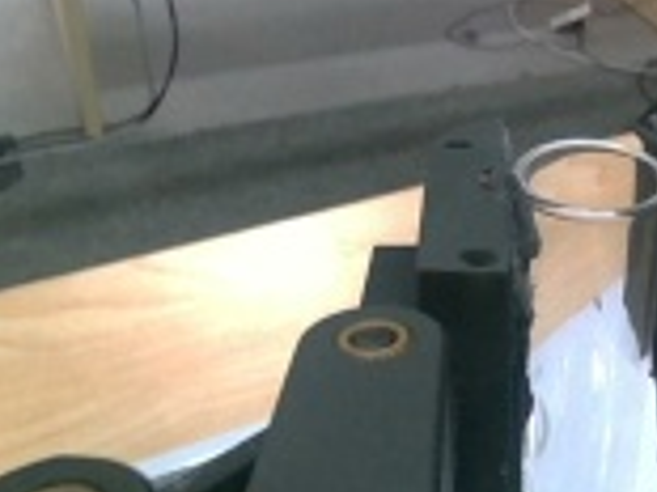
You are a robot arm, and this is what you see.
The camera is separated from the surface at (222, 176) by 1.50 m.
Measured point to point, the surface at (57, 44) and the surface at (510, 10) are 0.91 m apart.
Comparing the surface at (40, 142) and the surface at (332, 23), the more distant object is the surface at (332, 23).
